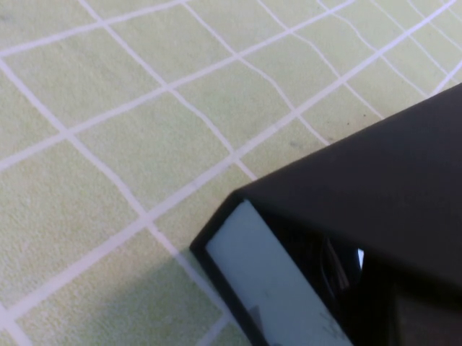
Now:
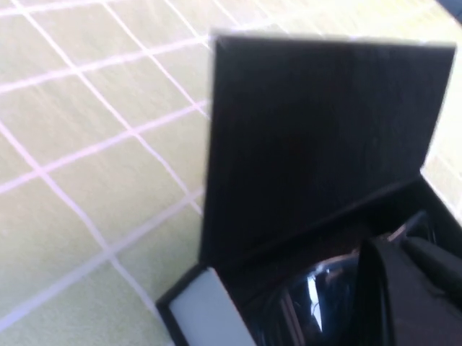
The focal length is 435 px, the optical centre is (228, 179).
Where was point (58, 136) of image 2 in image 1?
[86, 95]
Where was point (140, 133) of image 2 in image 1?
[176, 88]
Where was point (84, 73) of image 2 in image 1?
[111, 26]
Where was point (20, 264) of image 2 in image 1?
[48, 234]
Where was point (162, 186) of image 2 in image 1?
[203, 145]
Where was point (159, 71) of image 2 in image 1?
[194, 20]
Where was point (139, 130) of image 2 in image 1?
[175, 85]
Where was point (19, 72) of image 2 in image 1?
[40, 29]
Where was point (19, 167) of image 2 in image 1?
[43, 130]
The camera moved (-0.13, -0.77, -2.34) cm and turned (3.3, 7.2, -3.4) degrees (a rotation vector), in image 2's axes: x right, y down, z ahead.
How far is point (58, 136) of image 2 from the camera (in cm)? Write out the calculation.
Match in image 1: (86, 95)
Lens distortion: small
Corrected for the turn = (86, 95) rotated by (-3.3, -7.2, 3.4) degrees = (29, 107)
Shift in x = 29 - 58 = -29 px
Pixels from centre = 29 - 228 = -199 px
Depth = (focal length * move right - pixels from centre * move ahead) / shift = (435 * (-0.13) - (-199) * (-2.34)) / (-29) = (-56.55 - 465.66) / (-29) = -522.21 / (-29) = 18.0 cm
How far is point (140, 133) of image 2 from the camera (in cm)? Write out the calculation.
Match in image 1: (176, 88)
Lens distortion: small
Corrected for the turn = (176, 88) rotated by (-3.3, -7.2, 3.4) degrees = (125, 108)
Shift in y = 108 - 133 = -25 px
Pixels from centre = 108 - 179 = -71 px
Depth = (focal length * move down - pixels from centre * move ahead) / shift = (435 * (-0.77) - (-71) * (-2.34)) / (-25) = (-334.95 - 166.14) / (-25) = -501.09 / (-25) = 20.0 cm
